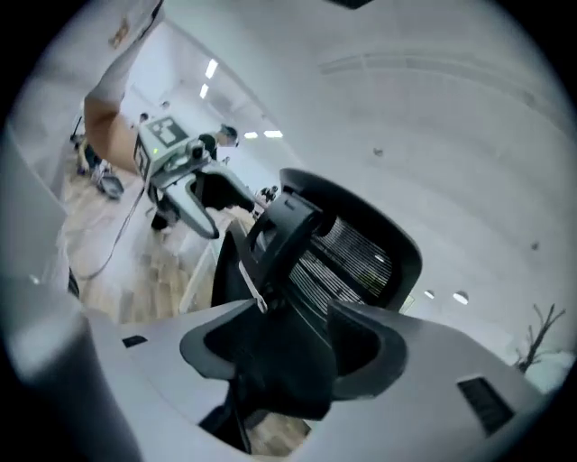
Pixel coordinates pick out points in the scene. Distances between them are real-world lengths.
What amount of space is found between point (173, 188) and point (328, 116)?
3914 mm

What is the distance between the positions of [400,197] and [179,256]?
17.830ft

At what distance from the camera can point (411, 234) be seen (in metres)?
3.737

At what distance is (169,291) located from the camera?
1.135 metres

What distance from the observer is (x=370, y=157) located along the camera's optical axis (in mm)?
3162

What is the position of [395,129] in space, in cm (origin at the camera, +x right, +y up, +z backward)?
(232.2, 223.7, -211.1)

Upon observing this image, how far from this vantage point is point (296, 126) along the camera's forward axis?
262.6cm

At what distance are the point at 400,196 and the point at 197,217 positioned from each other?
15.827 ft

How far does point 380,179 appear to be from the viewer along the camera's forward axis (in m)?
3.483

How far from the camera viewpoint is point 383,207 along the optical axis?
419.0cm

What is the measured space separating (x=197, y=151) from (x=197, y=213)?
11.2cm

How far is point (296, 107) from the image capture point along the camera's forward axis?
228.2 centimetres

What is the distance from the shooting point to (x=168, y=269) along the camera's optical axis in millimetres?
1345

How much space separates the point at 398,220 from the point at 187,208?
548.7 centimetres

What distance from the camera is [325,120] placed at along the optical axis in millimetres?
2760

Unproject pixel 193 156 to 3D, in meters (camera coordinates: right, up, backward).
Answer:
(-0.151, 0.117, -0.172)

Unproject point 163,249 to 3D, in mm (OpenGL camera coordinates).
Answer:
(-1782, -257, -1511)
